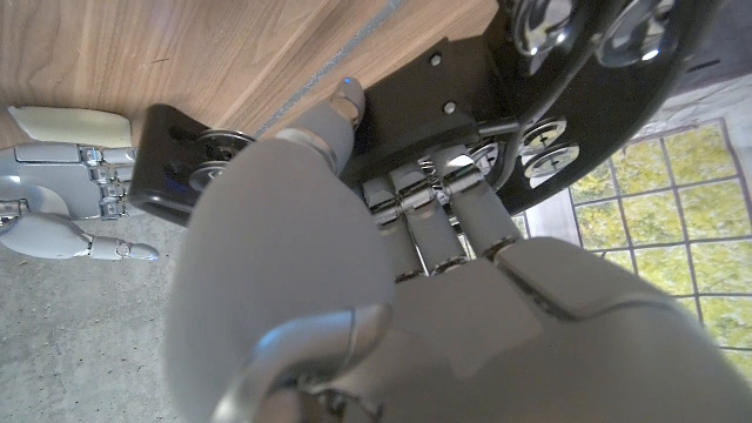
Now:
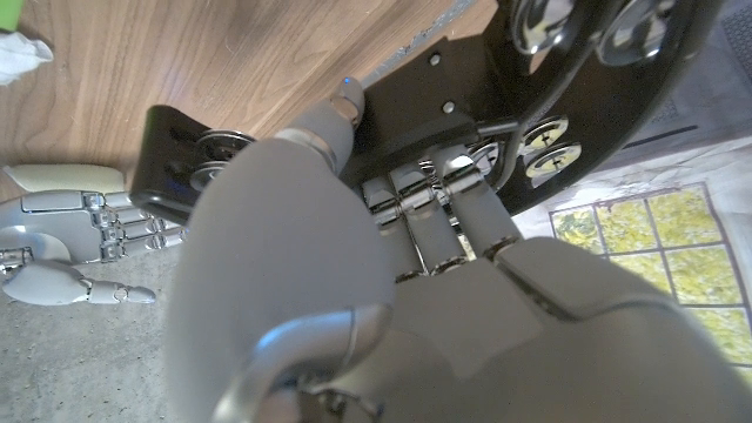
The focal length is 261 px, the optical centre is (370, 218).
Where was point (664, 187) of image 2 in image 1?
[681, 125]
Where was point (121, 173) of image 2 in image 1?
[128, 121]
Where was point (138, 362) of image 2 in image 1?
[151, 323]
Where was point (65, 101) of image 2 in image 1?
[70, 27]
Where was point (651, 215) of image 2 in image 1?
[666, 154]
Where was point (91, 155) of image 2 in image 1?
[96, 99]
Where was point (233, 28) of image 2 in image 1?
out of view
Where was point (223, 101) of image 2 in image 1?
[234, 35]
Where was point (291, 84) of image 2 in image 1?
[304, 16]
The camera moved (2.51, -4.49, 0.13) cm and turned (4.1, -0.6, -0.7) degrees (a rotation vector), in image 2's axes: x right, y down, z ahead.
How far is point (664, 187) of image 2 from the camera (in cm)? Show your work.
Match in image 1: (681, 125)
Lens distortion: small, but non-square pixels can throw off triangulation
Depth ≈ 34.2 cm
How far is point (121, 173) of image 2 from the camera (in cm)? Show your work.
Match in image 1: (128, 121)
Lens distortion: small, but non-square pixels can throw off triangulation
Depth ≈ 39.5 cm
